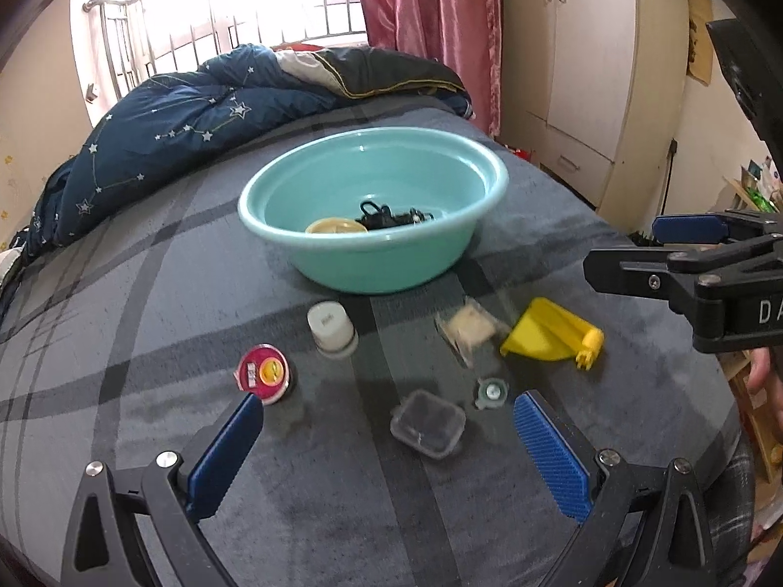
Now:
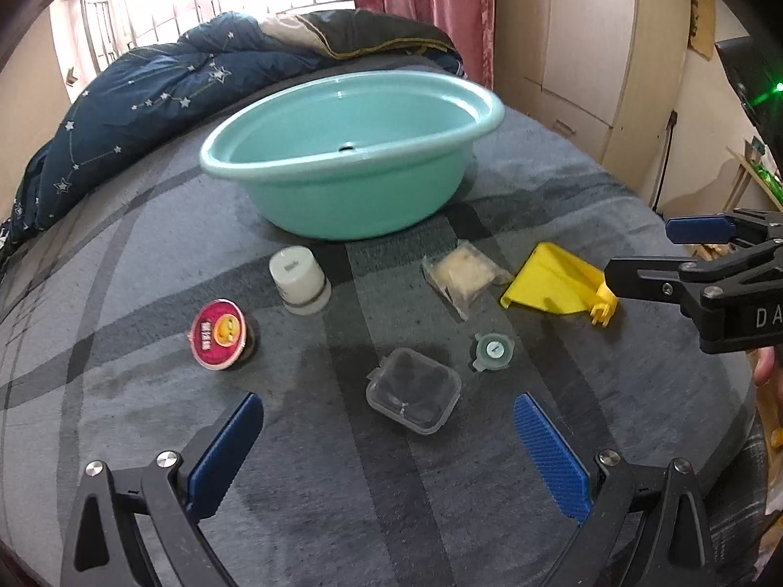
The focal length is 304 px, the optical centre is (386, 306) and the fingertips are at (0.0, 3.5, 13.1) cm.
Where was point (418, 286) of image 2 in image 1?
[431, 338]
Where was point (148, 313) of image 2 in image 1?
[187, 348]
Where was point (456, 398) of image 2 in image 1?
[462, 430]
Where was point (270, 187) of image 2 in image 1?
[307, 253]
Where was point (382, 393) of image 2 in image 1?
[403, 426]
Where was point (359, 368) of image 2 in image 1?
[384, 406]
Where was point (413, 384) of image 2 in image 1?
[427, 419]
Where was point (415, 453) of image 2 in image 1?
[428, 473]
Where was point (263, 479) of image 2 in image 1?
[304, 494]
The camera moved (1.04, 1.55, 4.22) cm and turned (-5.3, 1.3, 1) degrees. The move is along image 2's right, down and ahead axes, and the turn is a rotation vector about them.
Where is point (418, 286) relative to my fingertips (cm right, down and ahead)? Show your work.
Same point in image 1: (431, 338)
Lens distortion: small
With the camera's turn undone = (431, 338) rotated by (5.3, -1.3, -1) degrees = (424, 309)
Disparity in y = 309 - 286 = 23 px
Pixels from centre = 309 - 306 = 3 px
Depth = (focal length * move down - pixels from centre * move ahead) / disparity = (304 * 1.55 - 3 * 4.22) / 23 = (471.2 - 12.66) / 23 = 458.54 / 23 = 19.9 cm
Right of the camera = (x - centre x) * depth / focal length = (418 - 386) * 19.9 / 304 = 2.1 cm
Down from the camera = (y - centre y) * depth / focal length = (286 - 306) * 19.9 / 304 = -1.3 cm
Offset = (right, down, depth) - fingertips = (2.1, -1.3, 19.9) - (0.0, 3.5, 13.1) = (2.1, -4.8, 6.8) cm
If I closed now, would that point be between the fingertips? no
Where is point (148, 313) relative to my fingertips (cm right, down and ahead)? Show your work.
Same point in image 1: (187, 348)
Lens distortion: too large to triangulate
Depth by eye ~ 21.5 cm
Right of the camera ~ -21.7 cm
Down from the camera ~ 0.7 cm
Offset = (right, down, depth) - fingertips = (-21.7, 0.7, 21.5) - (0.0, 3.5, 13.1) = (-21.7, -2.8, 8.4) cm
If I closed now, would that point be between the fingertips? no
